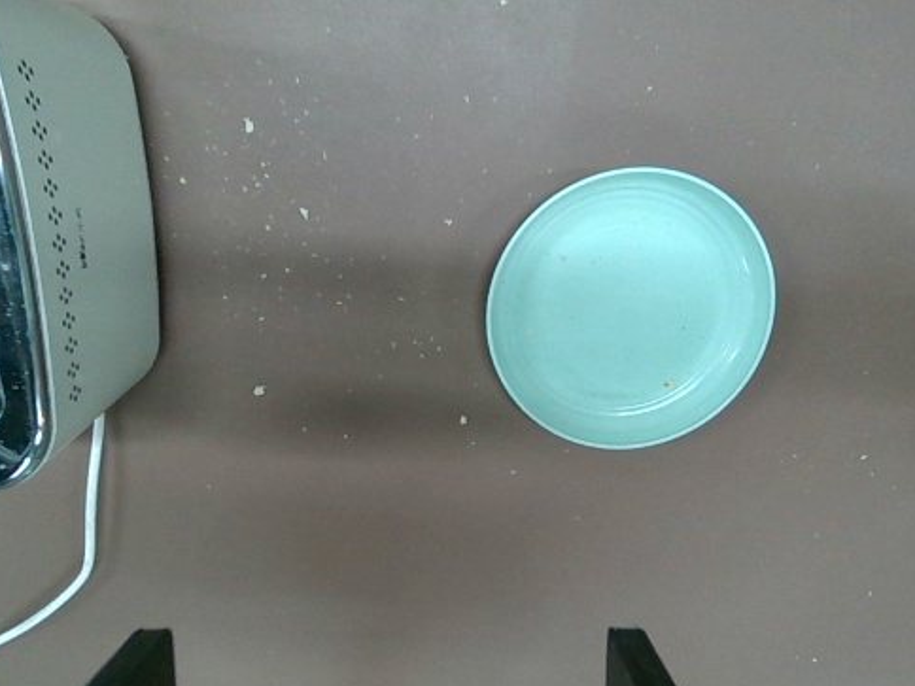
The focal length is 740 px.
1. Is the empty pale green plate at pixel column 630, row 307 within 300 mm of the gripper's fingertips, taking the shortest straight path? Format: JSON
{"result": false}
2. Find the empty pale green plate at pixel column 630, row 307 in the image. Is the toaster to the right or left of it? Format: JSON
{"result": "left"}
3. The toaster is staying where it is; to get the empty pale green plate at pixel column 630, row 307 there, must it go farther from the camera or closer to it? Format: JSON
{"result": "closer"}
